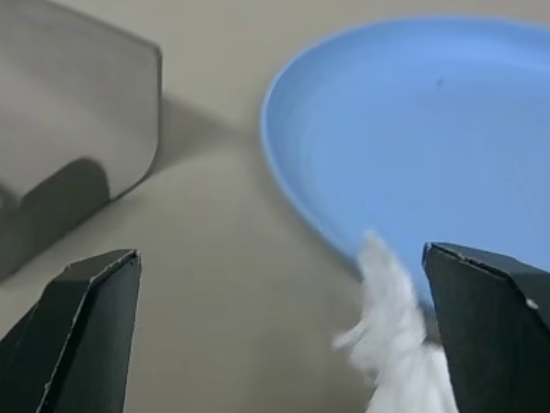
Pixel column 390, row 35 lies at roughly 27.1 cm from the camera.
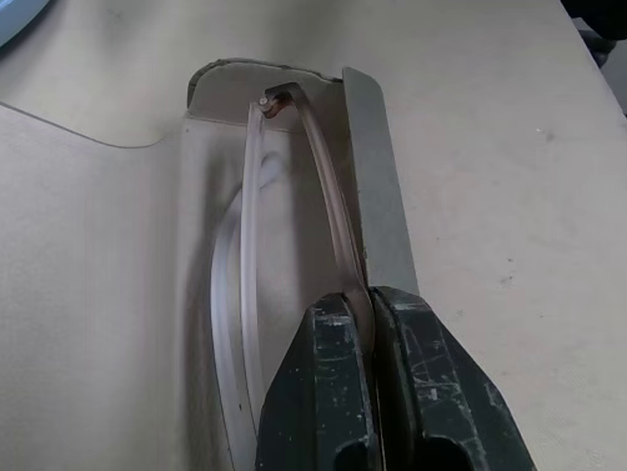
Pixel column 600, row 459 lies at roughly 12.8 cm from the camera.
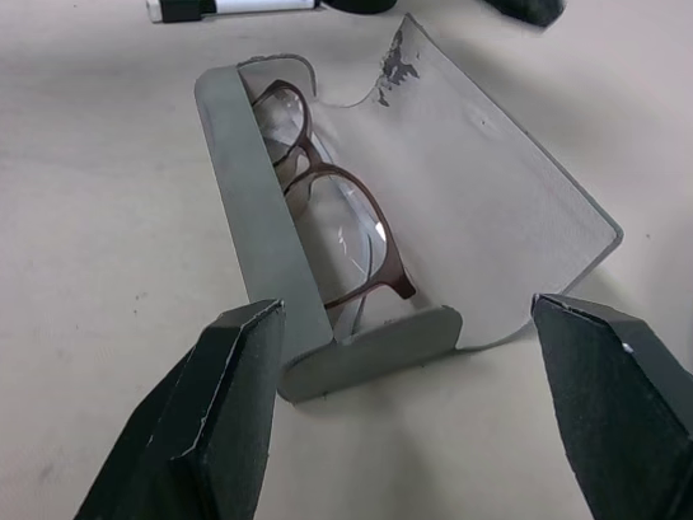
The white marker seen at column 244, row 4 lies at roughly 30.7 cm from the camera.
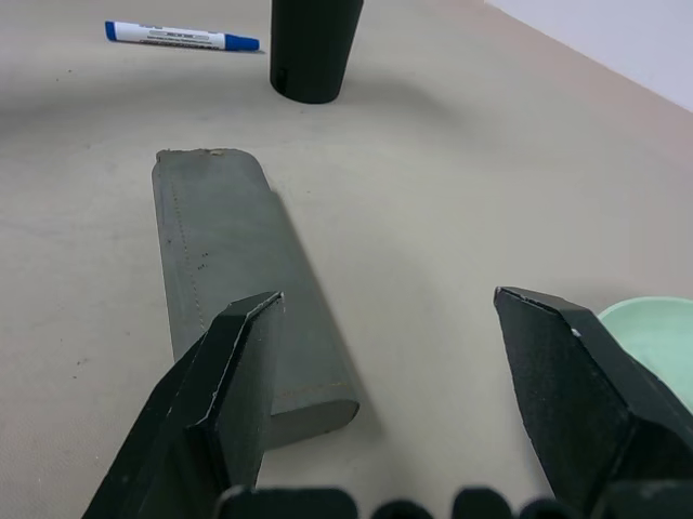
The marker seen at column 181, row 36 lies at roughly 35.3 cm from the camera.
